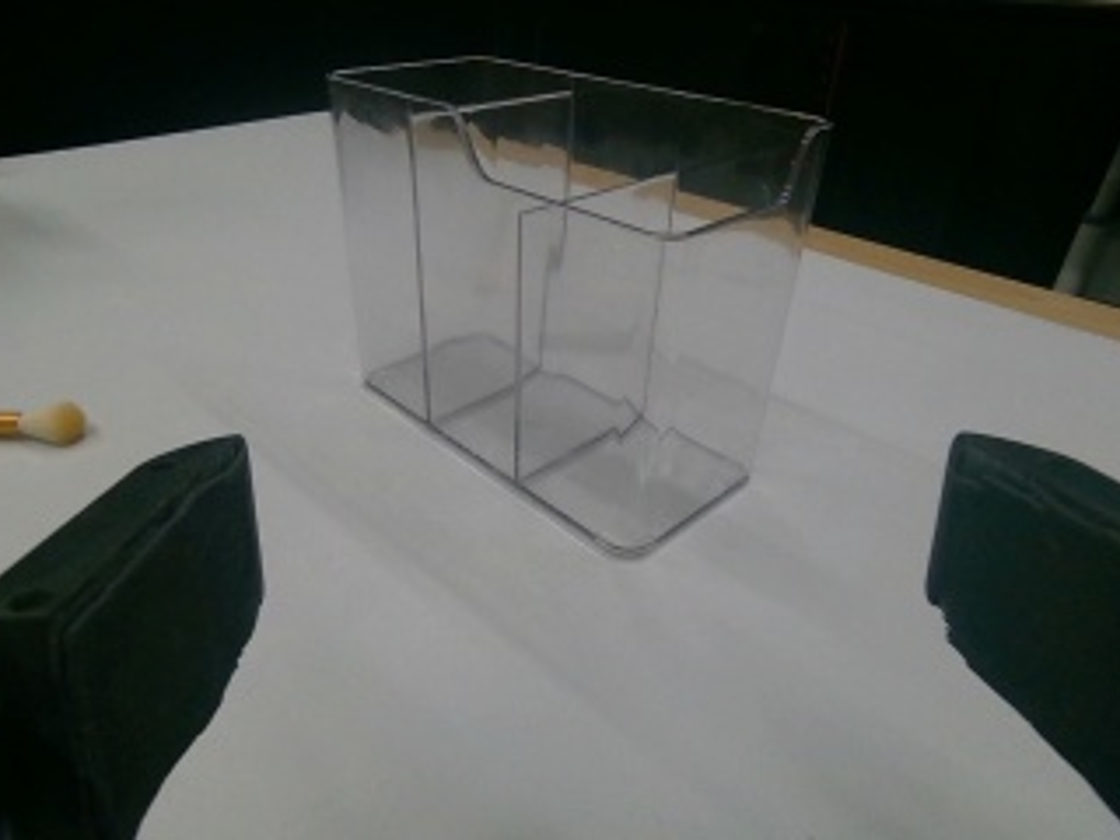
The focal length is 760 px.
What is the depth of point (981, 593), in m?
0.082
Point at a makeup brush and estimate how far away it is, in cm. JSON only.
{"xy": [54, 425], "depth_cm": 22.9}
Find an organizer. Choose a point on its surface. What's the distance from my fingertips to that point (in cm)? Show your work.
Where the fingertips would meet: pixel (583, 464), depth ≈ 11.2 cm
Organizer: pixel (614, 323), depth ≈ 16.6 cm
Ahead = object depth - fingertip depth = 16.6 - 11.2 = 5.4 cm
Right of the fingertips ≈ 1.1 cm
Down from the fingertips ≈ -2.7 cm
Distance = √(ahead² + right² + down²) = √(5.4² + 1.1² + (-2.7)²) = 6.1 cm
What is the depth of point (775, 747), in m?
0.152
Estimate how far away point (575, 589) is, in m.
0.188
